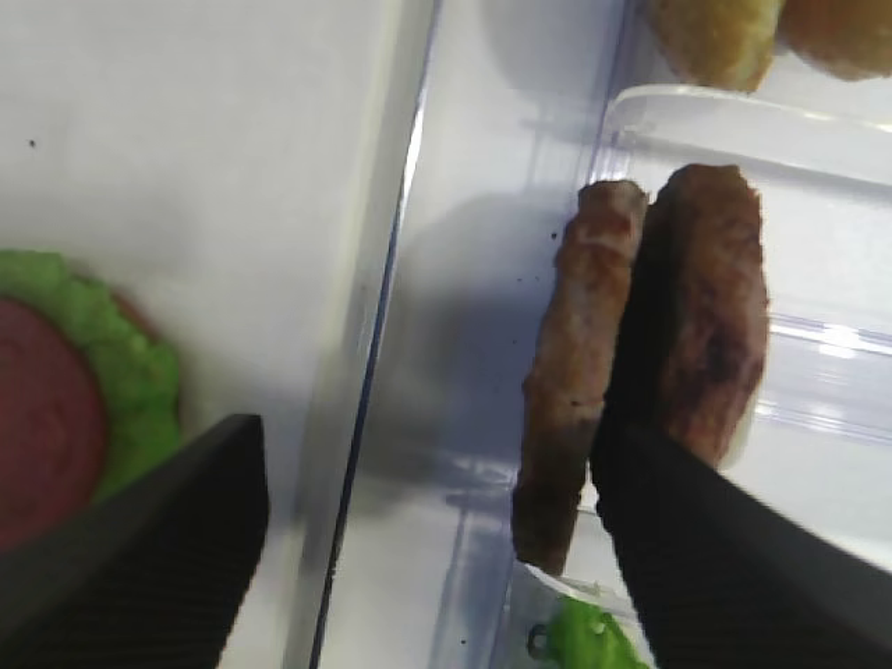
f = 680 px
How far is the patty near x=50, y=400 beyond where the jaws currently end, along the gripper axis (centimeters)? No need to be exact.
Approximately 7cm.

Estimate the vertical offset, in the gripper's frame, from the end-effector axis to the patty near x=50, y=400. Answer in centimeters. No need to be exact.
It's 3cm down.

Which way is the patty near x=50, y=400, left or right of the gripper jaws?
Confirmed: left.

